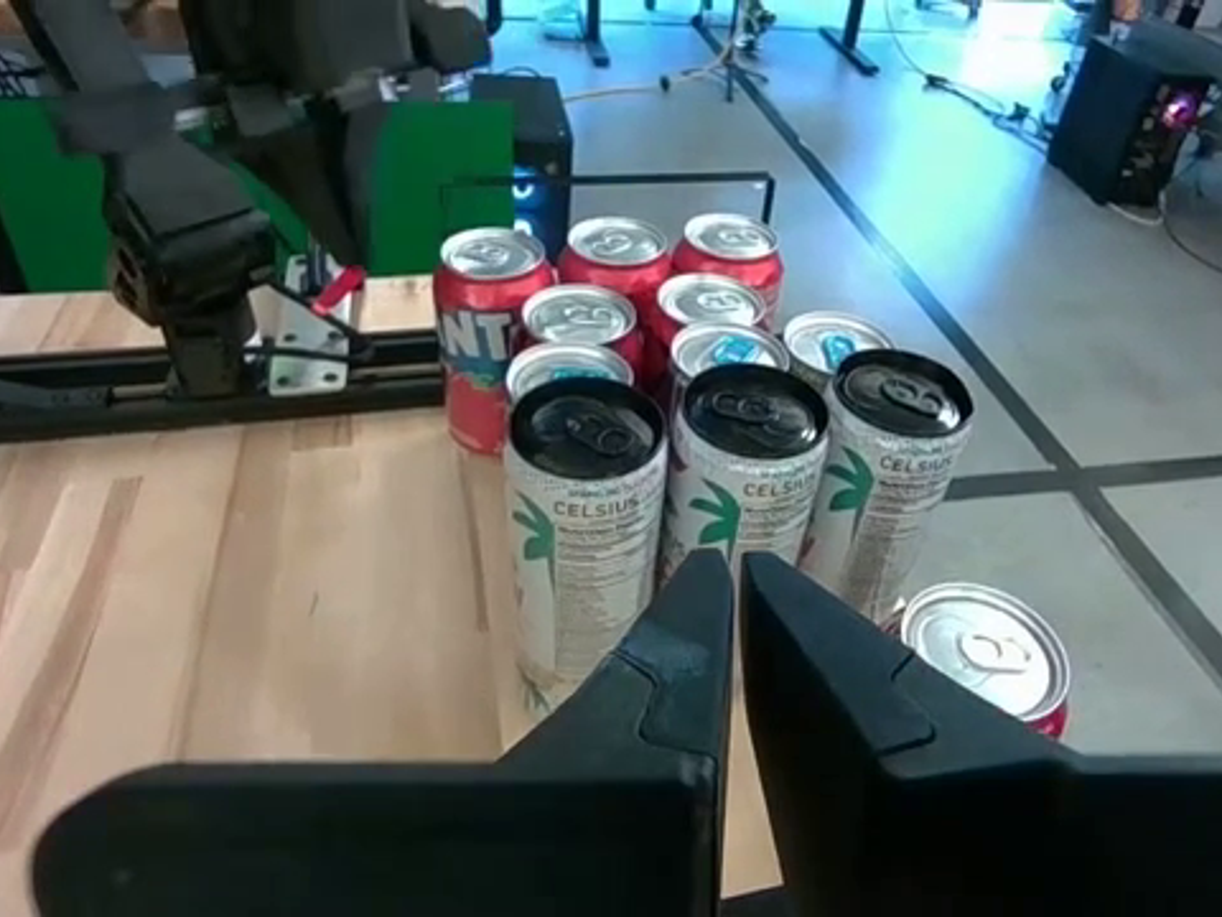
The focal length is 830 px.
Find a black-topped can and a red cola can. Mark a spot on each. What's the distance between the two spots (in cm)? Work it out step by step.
Black-topped can: at (754, 416), depth ≈ 30.0 cm
Red cola can: at (579, 314), depth ≈ 39.8 cm
Difference in the image plane ≈ 9.1 cm
Depth difference = 39.8 − 30.0 = 9.8 cm
Distance = √(difference in the image plane² + depth difference²) = √(9.1² + 9.8²) = 13.4 cm
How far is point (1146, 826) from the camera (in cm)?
3.5
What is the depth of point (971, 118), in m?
3.734
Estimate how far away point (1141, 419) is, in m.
2.095
